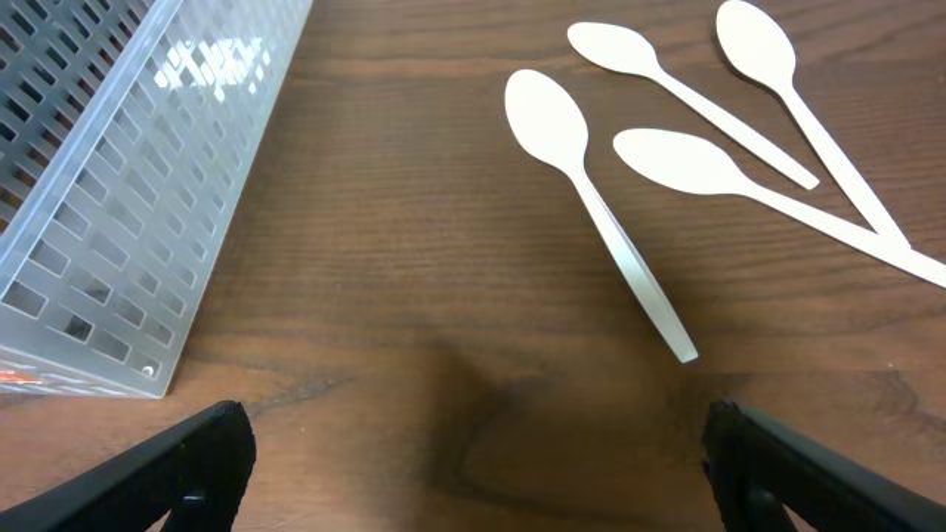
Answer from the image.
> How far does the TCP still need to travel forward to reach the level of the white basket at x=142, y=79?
11.6 cm
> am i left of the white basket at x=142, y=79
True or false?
false
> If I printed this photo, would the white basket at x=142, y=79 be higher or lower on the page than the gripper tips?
higher
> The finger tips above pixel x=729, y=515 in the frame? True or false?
true
